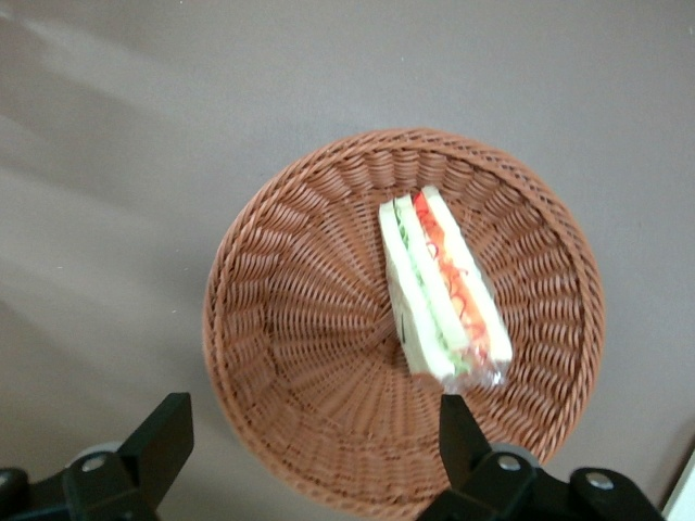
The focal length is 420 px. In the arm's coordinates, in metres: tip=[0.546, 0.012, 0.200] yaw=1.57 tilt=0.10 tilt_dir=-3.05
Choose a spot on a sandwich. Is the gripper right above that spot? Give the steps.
Sandwich: pixel (450, 326)
Where the gripper would land: (336, 315)
Gap right in the image ≈ 0.069 m
Gap up in the image ≈ 0.013 m (measured in the arm's xy plane; from this camera angle, the point appears below the landing spot)
Image right, in the arm's axes = (cos(yaw), sin(yaw)) = (cos(1.57), sin(1.57)) = (0.001, 1.000)
Image up, in the arm's axes = (-sin(yaw), cos(yaw)) = (-1.000, 0.001)
Move = gap right * image right + gap up * image up = 0.069 * (0.001, 1.000) + 0.013 * (-1.000, 0.001) = (-0.013, 0.069) m
Goal = tip + move = (0.546, 0.012) + (-0.013, 0.069) = (0.533, 0.081) m
Length of the move = sqrt((-0.013)^2 + 0.069^2) = 0.070 m
Lined up (within 0.02 m)? 0.070 >= 0.02, so no
